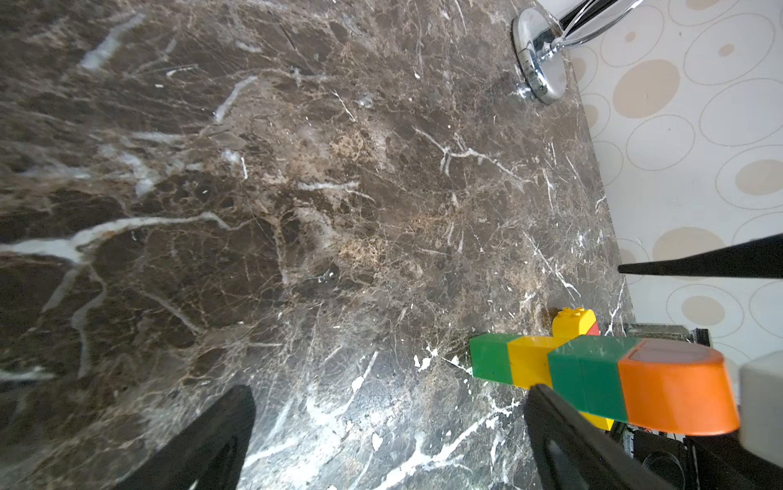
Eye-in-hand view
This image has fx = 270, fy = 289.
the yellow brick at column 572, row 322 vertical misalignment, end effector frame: Down 14.7 centimetres.
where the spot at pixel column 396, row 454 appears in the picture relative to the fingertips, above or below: Below.
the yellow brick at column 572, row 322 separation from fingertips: 34.1 centimetres.
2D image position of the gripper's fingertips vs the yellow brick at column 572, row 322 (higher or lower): Lower.
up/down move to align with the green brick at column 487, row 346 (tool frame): Down 8.8 centimetres.
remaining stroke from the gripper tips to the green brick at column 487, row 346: 10.8 centimetres.
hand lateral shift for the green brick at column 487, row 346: Right 8.5 centimetres.
